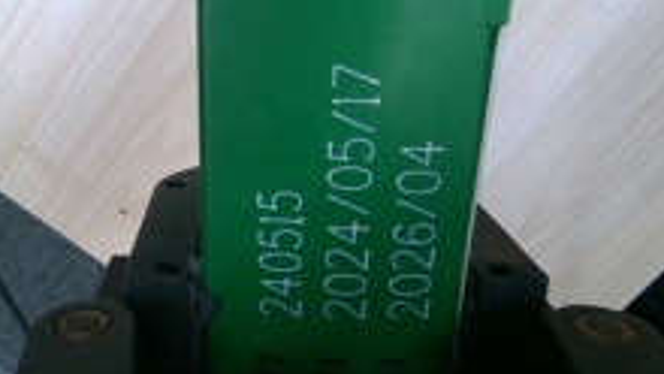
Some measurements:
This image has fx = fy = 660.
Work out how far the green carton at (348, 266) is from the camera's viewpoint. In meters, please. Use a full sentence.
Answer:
Seen from the camera, the green carton at (348, 266) lies at a depth of 0.077 meters.
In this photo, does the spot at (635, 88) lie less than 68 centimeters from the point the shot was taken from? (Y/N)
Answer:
Y.
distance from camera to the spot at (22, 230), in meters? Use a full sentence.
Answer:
Looking through the camera, the spot at (22, 230) is about 1.027 meters away.
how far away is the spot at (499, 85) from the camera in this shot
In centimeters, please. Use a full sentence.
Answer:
Measured from the camera, the spot at (499, 85) is 34.0 centimeters away.
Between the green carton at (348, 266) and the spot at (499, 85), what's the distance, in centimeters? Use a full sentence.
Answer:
The estimated distance from the spot at (499, 85) to the green carton at (348, 266) is 28.2 centimeters.
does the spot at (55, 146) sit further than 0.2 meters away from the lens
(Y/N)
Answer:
Y.
